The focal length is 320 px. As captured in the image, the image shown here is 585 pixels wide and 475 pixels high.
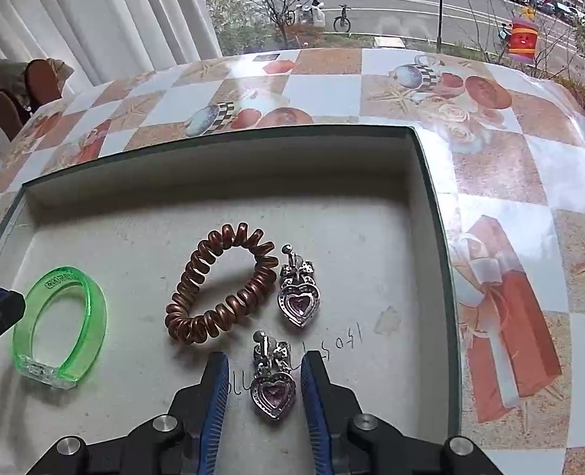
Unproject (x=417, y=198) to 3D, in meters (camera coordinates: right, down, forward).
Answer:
(0.060, -0.020, 0.147)

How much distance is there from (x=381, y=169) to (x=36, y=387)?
0.776ft

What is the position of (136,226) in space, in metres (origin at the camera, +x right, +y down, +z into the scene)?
(-0.096, -0.009, 0.184)

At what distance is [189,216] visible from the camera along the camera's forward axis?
18.0 cm

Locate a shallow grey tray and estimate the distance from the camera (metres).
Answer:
(219, 164), 0.177 metres

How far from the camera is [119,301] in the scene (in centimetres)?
15.6

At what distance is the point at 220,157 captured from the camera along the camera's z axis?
0.175 metres

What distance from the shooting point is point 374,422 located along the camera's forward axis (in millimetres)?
72

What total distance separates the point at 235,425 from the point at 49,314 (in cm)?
14.2

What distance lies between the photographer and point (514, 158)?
173 millimetres

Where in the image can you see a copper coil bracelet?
(187, 322)

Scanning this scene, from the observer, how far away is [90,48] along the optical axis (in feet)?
2.390

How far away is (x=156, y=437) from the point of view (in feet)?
0.205

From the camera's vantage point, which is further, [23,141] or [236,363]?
[23,141]

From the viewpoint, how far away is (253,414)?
11.7cm

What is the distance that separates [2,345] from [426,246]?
0.276m

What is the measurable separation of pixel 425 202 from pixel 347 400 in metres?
0.091

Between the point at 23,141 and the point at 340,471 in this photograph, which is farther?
the point at 23,141

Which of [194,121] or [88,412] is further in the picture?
[194,121]

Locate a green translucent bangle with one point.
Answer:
[98, 311]
